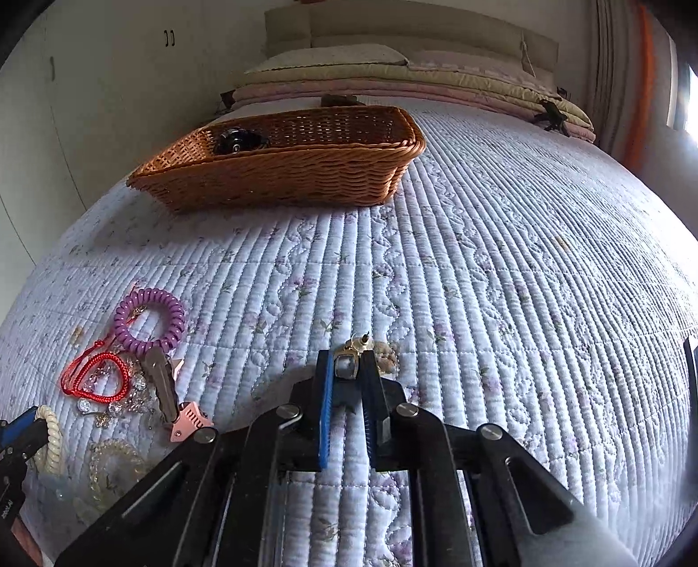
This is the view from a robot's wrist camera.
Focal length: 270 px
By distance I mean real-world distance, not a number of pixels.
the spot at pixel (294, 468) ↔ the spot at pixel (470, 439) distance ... 5.2 cm
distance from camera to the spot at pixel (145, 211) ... 26.7 cm
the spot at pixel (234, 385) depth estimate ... 12.1 cm
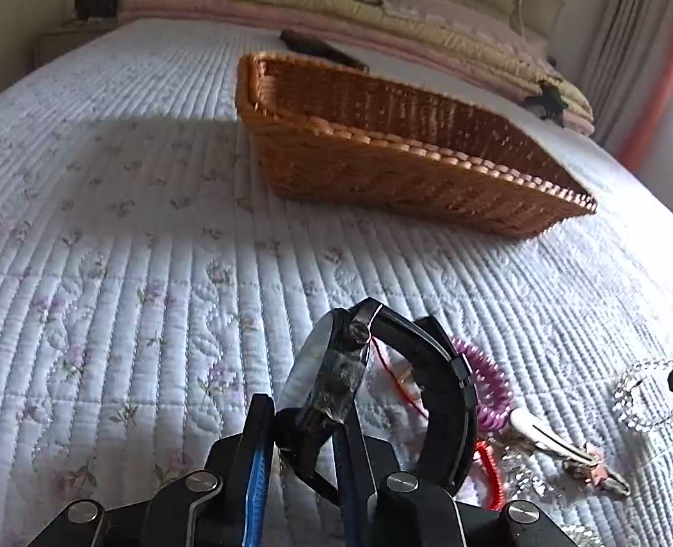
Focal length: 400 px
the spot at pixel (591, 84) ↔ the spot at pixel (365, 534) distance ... 256.9 cm
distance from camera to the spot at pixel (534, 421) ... 16.0 cm
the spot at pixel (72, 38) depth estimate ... 110.6 cm
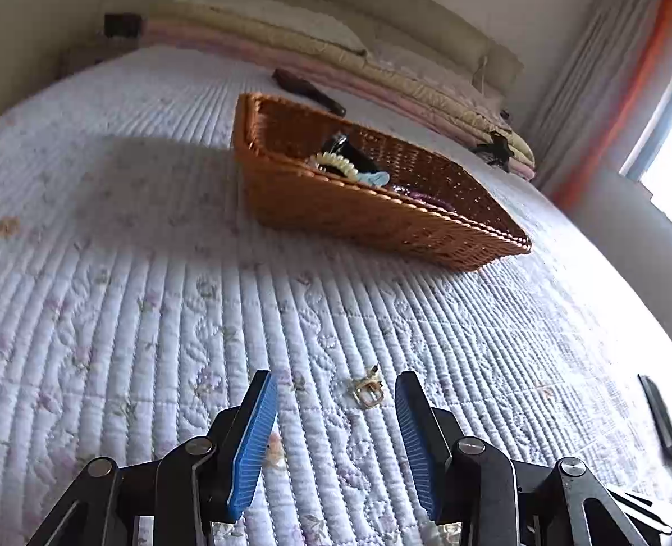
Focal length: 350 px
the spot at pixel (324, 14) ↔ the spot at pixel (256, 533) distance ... 147.1 cm
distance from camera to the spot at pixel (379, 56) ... 108.4 cm
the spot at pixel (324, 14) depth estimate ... 107.4 cm
